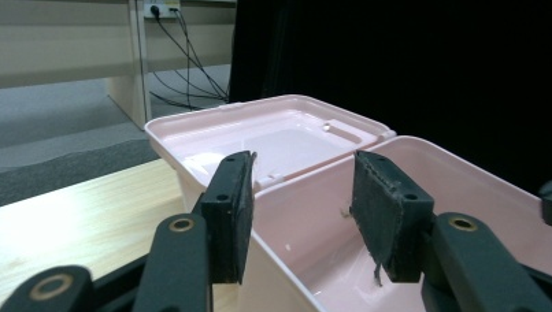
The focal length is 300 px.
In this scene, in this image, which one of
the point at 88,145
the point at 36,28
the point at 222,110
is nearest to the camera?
the point at 222,110

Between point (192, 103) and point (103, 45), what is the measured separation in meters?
0.689

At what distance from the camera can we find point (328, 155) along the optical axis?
309 mm

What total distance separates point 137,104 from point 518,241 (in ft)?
5.381

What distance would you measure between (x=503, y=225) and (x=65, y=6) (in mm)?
1494

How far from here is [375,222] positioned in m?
0.086

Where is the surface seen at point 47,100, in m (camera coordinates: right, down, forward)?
(-1.324, -0.322, 1.721)

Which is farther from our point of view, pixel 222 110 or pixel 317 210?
pixel 222 110

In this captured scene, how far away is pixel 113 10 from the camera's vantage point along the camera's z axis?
49.26 inches

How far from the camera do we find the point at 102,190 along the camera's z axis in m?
0.346

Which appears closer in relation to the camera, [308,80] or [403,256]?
[403,256]

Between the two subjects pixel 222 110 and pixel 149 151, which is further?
pixel 149 151

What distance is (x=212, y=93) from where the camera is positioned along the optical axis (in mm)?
2047

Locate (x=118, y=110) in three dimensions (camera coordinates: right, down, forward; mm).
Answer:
(-920, -269, 1739)

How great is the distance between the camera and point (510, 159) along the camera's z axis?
773 millimetres

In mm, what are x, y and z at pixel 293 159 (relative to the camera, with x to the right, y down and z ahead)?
(18, 3, 303)

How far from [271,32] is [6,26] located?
0.990 metres

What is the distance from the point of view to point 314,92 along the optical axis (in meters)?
1.343

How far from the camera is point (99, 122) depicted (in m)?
1.599

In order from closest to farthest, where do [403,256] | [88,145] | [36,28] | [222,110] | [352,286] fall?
1. [403,256]
2. [352,286]
3. [222,110]
4. [36,28]
5. [88,145]

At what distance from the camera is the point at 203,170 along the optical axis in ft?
0.878

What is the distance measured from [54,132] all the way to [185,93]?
793mm

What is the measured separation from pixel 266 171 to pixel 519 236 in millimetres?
223
